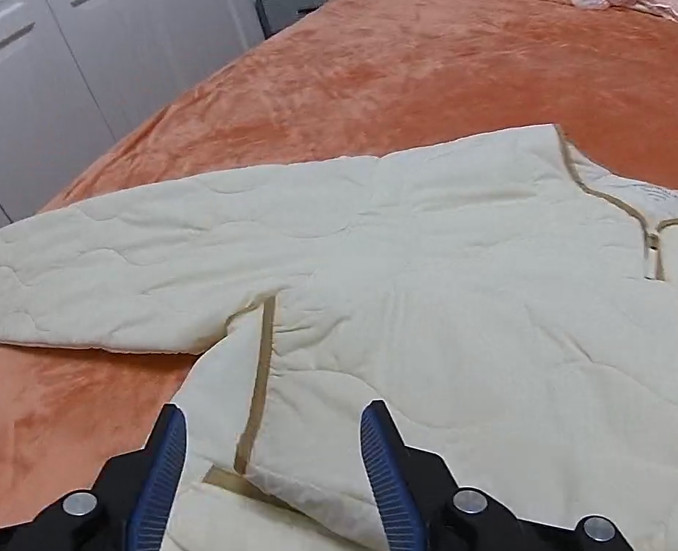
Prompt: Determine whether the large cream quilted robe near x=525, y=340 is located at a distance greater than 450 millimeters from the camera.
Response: No.

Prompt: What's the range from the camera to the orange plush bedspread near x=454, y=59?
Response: I'd say 588 millimeters.

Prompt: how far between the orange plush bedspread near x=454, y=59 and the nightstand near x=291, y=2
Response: Roughly 1217 millimeters in a straight line.

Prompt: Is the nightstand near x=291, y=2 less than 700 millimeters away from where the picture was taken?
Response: No.

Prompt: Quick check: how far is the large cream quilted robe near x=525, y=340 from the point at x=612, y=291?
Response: Around 73 millimeters, point to point.

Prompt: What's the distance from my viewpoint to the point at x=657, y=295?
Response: The camera is 234 millimeters from the point at x=657, y=295.

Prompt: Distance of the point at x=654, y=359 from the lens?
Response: Depth: 204 millimeters.

